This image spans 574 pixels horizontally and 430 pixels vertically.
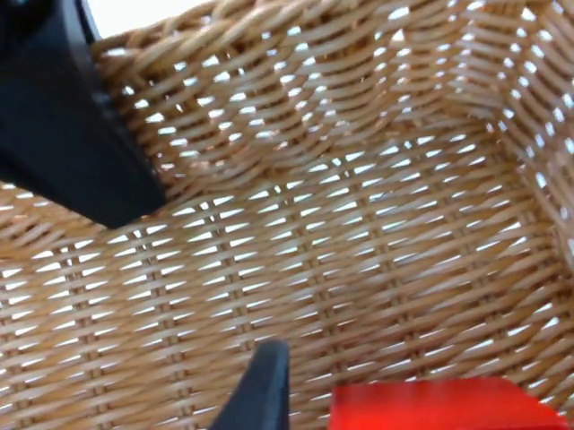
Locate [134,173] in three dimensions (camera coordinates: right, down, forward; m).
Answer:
(-0.044, -0.017, 0.160)

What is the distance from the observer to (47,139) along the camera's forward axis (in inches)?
5.50

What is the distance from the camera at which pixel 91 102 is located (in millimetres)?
139

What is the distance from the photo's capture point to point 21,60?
0.125 metres

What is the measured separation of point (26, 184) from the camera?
0.152m

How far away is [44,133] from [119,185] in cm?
2.9

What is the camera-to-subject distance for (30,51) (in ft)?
0.413

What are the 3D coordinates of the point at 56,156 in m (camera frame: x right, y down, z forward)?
(-0.060, -0.020, 0.145)

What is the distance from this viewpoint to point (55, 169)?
5.88 inches

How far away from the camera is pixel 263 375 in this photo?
95 millimetres

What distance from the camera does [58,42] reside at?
0.426 feet

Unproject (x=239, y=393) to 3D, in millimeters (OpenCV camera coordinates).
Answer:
(-8, 27, 89)

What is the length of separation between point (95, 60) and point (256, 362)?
0.316ft

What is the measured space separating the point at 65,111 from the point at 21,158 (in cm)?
2.0

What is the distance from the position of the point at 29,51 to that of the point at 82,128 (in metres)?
0.022

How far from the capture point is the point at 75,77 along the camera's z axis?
13.4 centimetres
